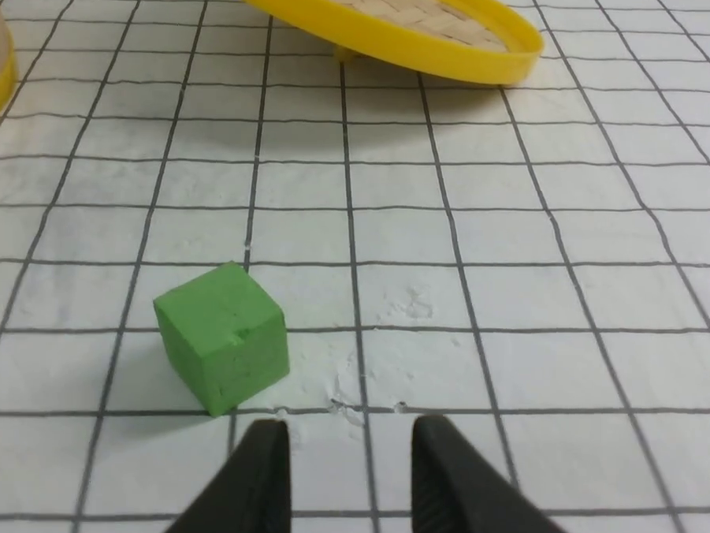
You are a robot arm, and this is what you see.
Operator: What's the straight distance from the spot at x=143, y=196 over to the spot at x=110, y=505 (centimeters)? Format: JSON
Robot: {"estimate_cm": 16.9}
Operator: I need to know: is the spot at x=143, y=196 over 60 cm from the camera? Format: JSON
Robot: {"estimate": false}
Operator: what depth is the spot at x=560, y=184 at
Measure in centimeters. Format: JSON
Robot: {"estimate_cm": 38.1}
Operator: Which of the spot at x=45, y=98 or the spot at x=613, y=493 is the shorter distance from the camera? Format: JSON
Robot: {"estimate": "spot at x=613, y=493"}
